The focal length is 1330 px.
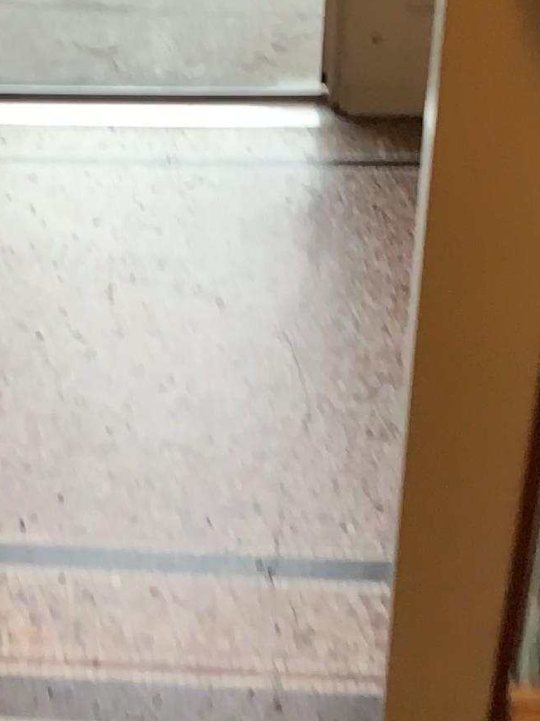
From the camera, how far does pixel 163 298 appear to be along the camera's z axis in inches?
104

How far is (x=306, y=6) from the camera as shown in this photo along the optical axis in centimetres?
395

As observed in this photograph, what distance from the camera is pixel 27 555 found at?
204 centimetres

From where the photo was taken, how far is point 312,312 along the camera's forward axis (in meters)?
2.59

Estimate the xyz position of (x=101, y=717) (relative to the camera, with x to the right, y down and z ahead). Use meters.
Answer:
(-0.23, 0.48, 1.79)

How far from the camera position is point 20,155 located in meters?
3.16

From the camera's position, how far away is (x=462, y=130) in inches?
36.6

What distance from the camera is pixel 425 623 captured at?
124 centimetres

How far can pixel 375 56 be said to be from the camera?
10.9ft

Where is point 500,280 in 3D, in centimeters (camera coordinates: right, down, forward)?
(17, -6, 100)

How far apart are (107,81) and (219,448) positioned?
160 cm

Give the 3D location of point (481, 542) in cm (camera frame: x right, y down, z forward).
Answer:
(18, 16, 116)

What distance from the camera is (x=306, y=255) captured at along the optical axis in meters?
2.77
